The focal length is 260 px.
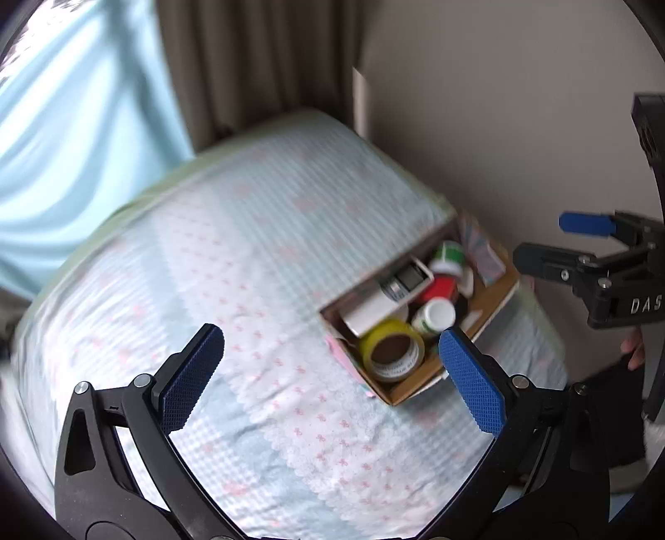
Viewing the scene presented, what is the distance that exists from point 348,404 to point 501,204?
611 mm

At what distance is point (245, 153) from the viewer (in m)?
0.61

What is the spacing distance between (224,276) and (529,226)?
2.424ft

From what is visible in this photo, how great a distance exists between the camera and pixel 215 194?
1.811 feet

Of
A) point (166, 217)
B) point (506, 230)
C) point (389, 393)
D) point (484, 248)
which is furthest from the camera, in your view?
point (506, 230)

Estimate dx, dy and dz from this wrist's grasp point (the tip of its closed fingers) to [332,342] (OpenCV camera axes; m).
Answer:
(-0.001, 0.110, 0.277)

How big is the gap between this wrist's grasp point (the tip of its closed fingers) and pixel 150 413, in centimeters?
9.8

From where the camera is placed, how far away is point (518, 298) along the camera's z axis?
44.1cm

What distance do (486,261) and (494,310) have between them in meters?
0.12

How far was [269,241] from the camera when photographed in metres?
0.50

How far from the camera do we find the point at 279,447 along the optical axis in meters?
0.33

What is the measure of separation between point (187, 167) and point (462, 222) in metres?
0.69

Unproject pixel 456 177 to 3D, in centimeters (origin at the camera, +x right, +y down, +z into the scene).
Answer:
(36.0, -22.3, 66.5)

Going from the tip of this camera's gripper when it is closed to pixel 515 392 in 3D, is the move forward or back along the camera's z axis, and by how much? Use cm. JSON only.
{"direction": "back", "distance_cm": 7.2}

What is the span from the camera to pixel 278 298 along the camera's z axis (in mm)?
448

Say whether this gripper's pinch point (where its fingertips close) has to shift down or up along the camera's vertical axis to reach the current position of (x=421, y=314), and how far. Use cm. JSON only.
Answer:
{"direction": "down", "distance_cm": 5.3}

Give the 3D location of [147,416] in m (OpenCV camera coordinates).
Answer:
(-0.054, 0.047, 0.048)

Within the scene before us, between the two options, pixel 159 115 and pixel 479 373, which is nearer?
pixel 479 373

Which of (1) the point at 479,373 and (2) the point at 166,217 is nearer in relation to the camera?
(1) the point at 479,373

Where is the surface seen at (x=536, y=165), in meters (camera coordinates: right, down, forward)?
(0.467, -0.203, 0.425)

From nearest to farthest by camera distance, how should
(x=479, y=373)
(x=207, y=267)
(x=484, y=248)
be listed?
(x=479, y=373) → (x=484, y=248) → (x=207, y=267)

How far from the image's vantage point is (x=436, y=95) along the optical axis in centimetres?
54.4

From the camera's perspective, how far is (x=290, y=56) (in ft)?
1.93

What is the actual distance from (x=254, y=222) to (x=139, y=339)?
0.36 m

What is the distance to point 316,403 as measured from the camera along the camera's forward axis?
0.37 meters

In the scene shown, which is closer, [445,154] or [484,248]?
[484,248]

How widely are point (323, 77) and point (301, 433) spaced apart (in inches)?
36.25
